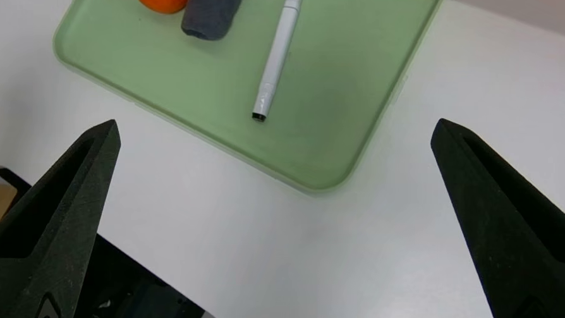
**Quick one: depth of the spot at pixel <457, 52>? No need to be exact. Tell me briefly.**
I'd estimate 39 cm.

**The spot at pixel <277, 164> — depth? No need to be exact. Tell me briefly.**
Depth: 39 cm.

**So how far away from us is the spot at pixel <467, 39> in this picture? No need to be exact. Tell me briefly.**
It's 39 cm away.

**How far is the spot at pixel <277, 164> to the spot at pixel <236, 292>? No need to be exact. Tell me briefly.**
About 13 cm apart.

